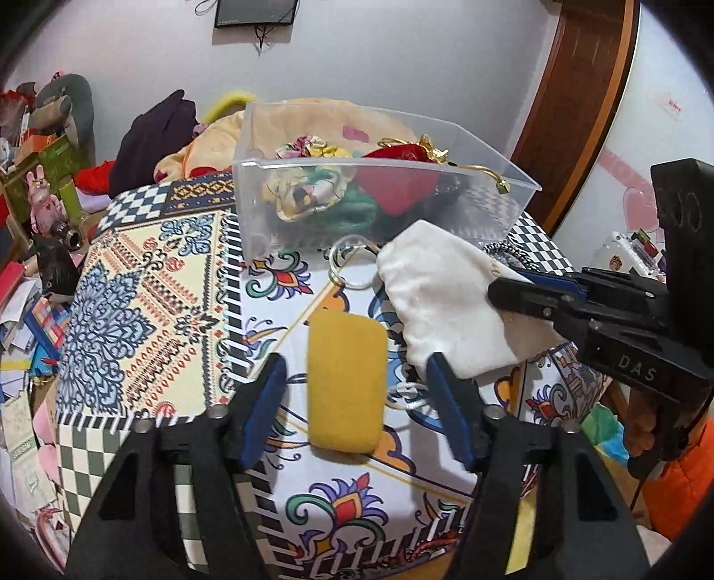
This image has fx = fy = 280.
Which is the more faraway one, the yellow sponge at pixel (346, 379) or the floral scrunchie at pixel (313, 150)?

The floral scrunchie.

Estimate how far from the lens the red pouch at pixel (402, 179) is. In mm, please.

166 mm.

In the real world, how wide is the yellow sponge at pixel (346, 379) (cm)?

3 cm.

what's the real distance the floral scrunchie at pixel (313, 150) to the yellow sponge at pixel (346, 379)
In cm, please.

18 cm.

